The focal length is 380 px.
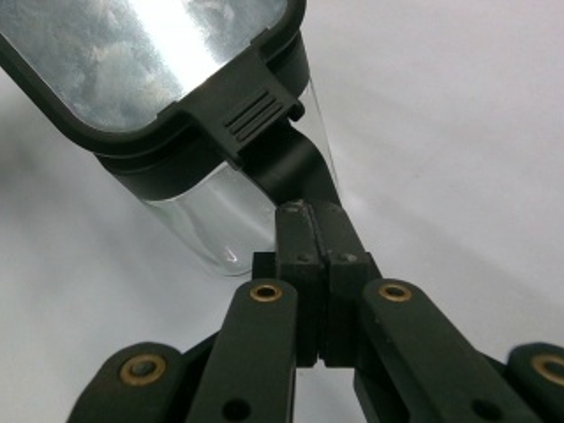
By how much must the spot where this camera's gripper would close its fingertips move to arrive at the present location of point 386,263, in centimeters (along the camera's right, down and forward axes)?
(3.6, 1.5, 4.4)

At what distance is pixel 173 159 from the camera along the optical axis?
106 mm

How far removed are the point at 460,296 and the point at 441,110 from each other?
0.10 m

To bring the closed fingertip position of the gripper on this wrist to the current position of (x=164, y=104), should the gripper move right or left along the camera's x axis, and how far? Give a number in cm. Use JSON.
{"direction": "left", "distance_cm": 3.9}

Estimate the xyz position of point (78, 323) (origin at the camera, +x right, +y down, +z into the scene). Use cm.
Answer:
(-9.8, 5.4, 18.2)

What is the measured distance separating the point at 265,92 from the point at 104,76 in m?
0.04

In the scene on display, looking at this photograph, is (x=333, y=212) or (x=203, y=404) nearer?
(x=203, y=404)

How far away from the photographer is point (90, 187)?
0.757 feet

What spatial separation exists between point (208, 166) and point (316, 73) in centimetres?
14.3

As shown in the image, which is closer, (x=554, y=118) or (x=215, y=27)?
(x=215, y=27)

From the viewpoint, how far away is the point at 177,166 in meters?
0.11

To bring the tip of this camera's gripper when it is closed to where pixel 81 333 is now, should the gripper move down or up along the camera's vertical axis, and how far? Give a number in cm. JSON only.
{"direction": "down", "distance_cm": 5.1}

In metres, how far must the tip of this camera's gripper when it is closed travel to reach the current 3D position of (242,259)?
0.05

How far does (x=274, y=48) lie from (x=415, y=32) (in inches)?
6.00

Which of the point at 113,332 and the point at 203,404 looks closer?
the point at 203,404

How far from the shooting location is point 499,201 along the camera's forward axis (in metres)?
0.16

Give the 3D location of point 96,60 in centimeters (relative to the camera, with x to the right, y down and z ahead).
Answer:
(-5.0, -4.0, 10.1)

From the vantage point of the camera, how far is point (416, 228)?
16.1 cm

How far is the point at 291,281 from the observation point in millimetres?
76

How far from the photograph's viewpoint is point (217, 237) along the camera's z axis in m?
0.14

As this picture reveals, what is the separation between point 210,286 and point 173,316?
0.82 inches

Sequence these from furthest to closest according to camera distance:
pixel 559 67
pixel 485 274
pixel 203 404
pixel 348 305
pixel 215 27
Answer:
pixel 559 67, pixel 485 274, pixel 215 27, pixel 348 305, pixel 203 404

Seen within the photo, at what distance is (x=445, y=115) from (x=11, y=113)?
12.73 inches

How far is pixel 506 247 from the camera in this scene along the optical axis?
5.78 inches

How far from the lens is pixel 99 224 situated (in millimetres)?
212

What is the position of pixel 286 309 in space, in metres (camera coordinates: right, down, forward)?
(0.001, 0.017, 0.065)

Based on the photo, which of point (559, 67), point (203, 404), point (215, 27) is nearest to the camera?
point (203, 404)
